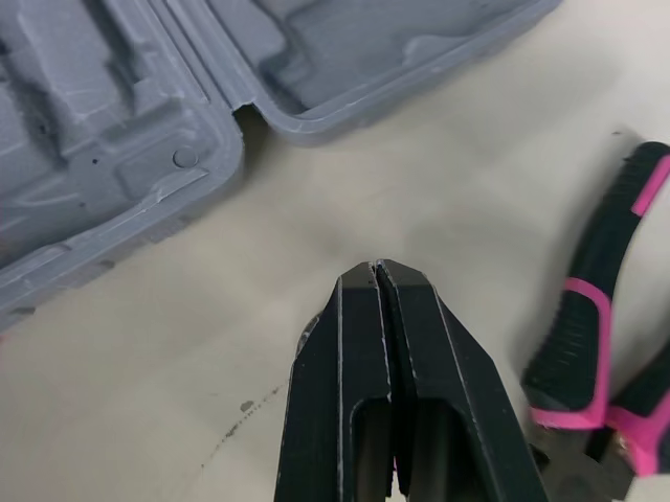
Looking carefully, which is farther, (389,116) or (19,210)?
(389,116)

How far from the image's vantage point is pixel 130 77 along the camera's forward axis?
0.405 ft

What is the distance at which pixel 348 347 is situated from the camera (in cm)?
6.4

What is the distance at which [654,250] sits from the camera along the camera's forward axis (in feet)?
0.444

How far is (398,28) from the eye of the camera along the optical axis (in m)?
0.145

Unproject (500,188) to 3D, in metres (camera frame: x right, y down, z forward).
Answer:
(0.055, -0.020, 0.137)

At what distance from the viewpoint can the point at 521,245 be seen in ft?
0.436

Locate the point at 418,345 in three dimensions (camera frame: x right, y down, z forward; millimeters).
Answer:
(12, 15, 63)

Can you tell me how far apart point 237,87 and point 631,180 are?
12.9 centimetres

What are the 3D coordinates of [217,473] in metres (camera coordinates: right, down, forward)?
(-0.033, 0.062, 0.112)

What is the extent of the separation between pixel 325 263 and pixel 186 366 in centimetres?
5.0

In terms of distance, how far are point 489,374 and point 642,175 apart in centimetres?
11.1

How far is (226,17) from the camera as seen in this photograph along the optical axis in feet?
0.437

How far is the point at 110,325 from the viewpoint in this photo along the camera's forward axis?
11.5 cm

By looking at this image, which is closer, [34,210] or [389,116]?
[34,210]

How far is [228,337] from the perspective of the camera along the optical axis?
119 millimetres

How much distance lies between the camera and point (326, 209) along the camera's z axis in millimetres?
131

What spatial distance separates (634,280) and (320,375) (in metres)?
0.123

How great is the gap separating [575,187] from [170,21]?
143 mm

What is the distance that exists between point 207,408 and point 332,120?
0.295 feet
